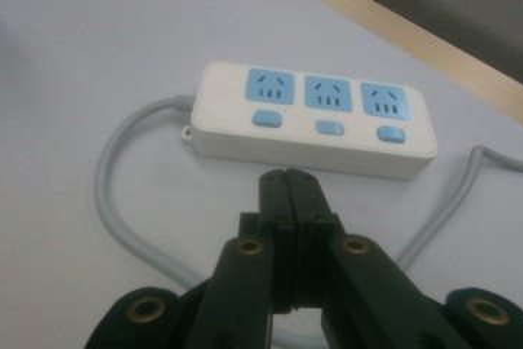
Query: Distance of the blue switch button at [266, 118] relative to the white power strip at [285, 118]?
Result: 1.4 cm.
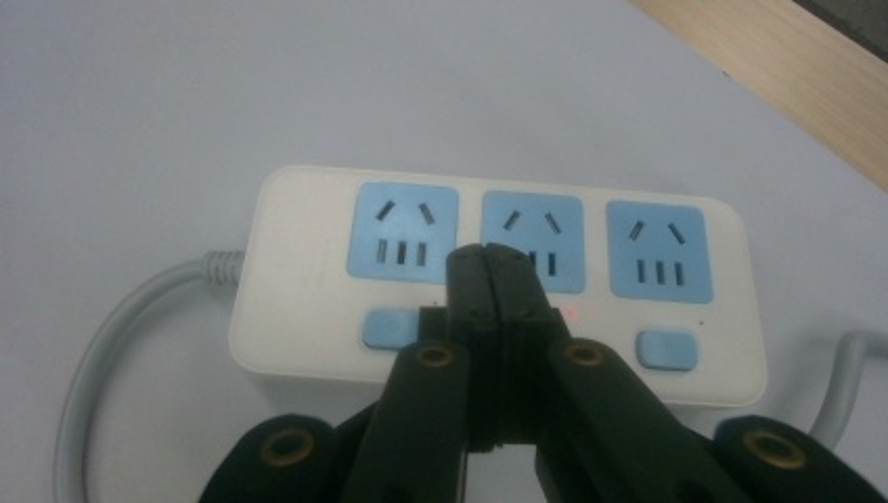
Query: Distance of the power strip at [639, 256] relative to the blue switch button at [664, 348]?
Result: 3.0 cm.
